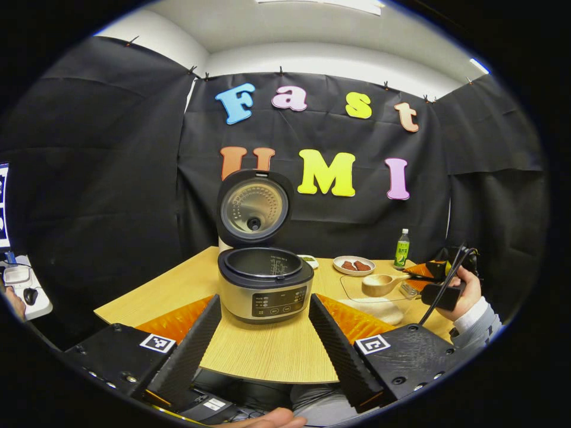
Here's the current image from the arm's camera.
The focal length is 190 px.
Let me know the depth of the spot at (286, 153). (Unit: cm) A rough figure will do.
about 104 centimetres
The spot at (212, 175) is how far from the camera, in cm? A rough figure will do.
about 99 centimetres
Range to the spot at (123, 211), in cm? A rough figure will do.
about 63 centimetres
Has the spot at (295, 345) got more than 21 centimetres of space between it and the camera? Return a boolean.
true
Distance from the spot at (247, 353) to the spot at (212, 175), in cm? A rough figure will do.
about 97 centimetres
